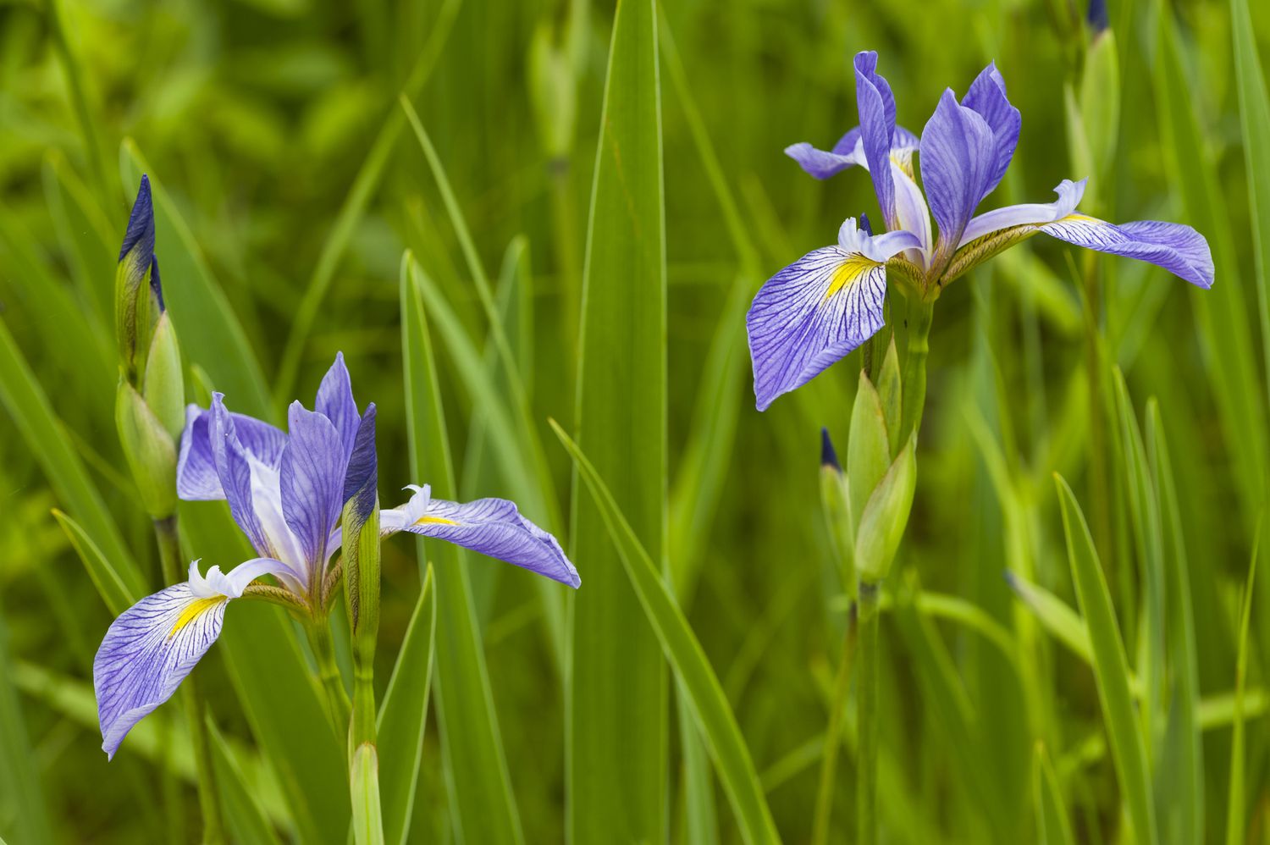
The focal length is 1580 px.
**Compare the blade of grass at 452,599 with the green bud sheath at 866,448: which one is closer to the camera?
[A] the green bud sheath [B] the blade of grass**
A

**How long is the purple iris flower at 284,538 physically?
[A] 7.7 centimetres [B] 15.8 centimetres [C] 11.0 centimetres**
A

